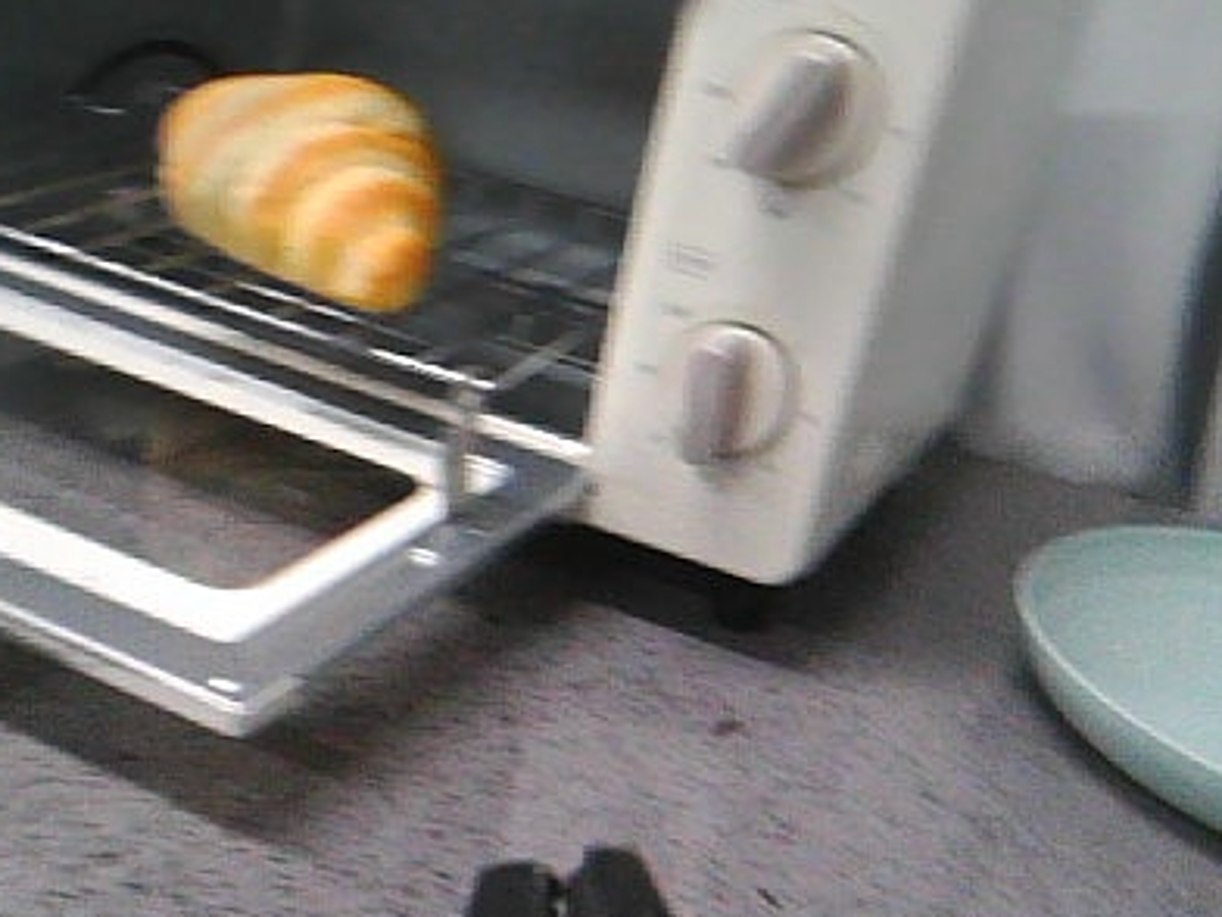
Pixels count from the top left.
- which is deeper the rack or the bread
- The rack
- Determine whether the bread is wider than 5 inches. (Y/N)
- N
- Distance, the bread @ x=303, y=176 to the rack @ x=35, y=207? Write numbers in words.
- Seven inches
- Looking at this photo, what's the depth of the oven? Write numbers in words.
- Fifteen inches
